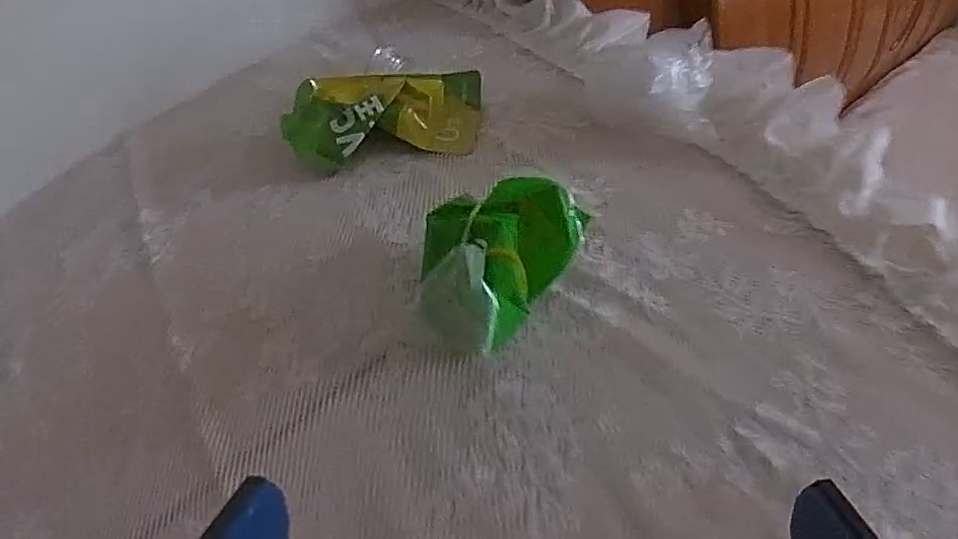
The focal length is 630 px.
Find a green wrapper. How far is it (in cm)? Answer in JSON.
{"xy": [479, 262], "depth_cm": 19.7}
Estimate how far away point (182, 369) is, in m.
0.244
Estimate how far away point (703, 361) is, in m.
0.251
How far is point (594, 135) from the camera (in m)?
0.335
